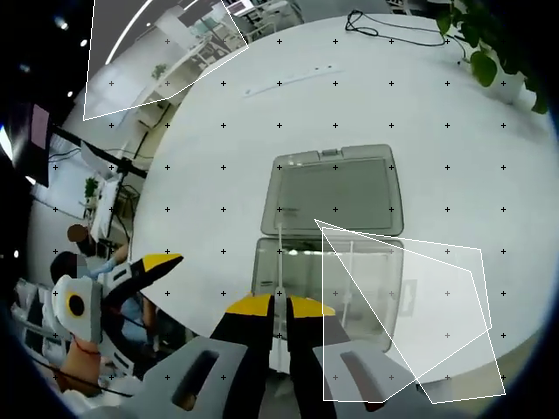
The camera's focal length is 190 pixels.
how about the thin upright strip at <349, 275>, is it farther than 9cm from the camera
Yes

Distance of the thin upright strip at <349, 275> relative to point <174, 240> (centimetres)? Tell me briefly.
~36.8cm

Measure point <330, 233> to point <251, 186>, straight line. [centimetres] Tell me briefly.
~16.6cm

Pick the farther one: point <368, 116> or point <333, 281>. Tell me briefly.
Point <368, 116> is the farther one.

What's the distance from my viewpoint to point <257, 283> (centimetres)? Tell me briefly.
Depth: 20.5cm.

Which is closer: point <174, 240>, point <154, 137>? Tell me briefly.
That's point <174, 240>.

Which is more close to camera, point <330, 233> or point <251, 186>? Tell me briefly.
Point <330, 233> is in front.

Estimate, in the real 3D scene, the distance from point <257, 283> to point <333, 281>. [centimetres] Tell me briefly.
Best guess: 9.0cm.

